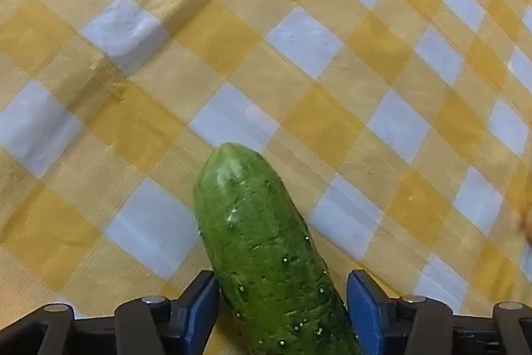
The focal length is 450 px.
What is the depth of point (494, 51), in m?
0.262
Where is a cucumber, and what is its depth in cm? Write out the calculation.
Location: (273, 278)
Opposite edges: (232, 309), (325, 264)
Span in pixels = √((325 - 232)² + (309 - 264)²) = 103 px
Physical span ≈ 3.4 cm
Depth = focal length × physical span / span in pixels = 450 × 3.4 / 103 = 14.9 cm
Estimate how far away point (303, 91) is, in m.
0.201
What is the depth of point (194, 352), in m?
0.104
